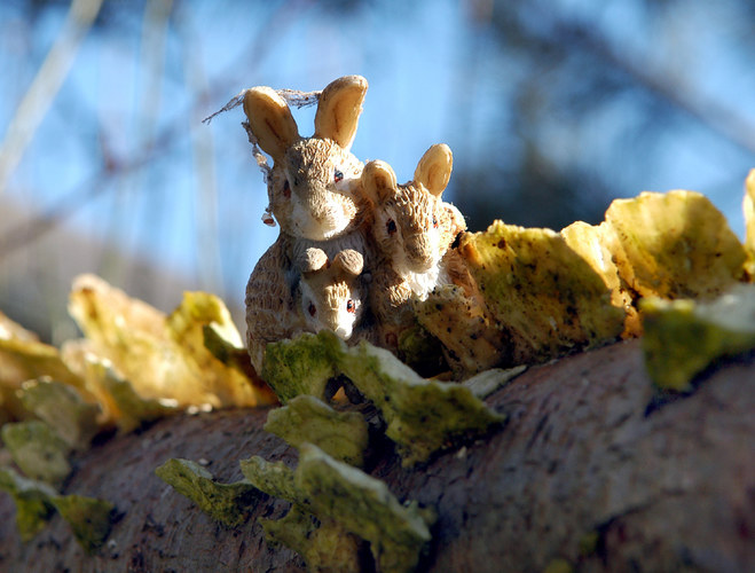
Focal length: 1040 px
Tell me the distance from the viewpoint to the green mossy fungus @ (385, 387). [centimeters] roughly 17.8 cm
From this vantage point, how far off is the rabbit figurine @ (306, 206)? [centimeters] roughly 20.6 cm
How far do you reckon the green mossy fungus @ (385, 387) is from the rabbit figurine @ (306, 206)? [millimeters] roughly 46 mm
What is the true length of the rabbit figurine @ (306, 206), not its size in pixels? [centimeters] roughly 6.0 cm
